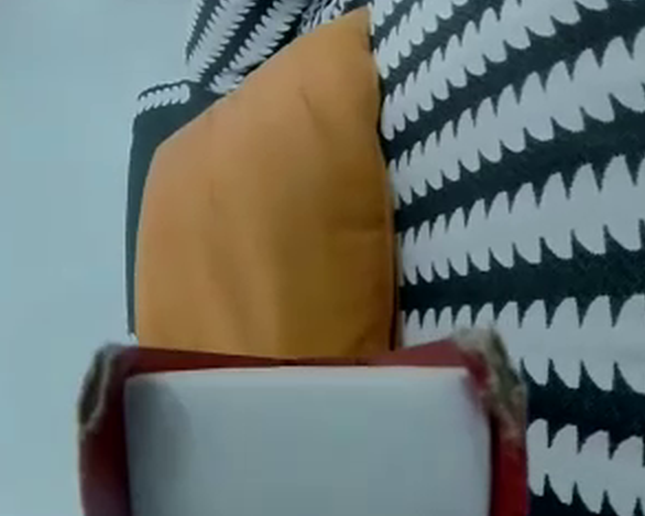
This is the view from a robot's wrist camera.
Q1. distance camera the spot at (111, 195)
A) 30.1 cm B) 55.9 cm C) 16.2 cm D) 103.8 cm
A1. B

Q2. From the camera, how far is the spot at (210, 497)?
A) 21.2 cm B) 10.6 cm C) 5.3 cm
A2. C

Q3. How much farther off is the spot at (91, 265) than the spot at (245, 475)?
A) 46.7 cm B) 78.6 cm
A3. A

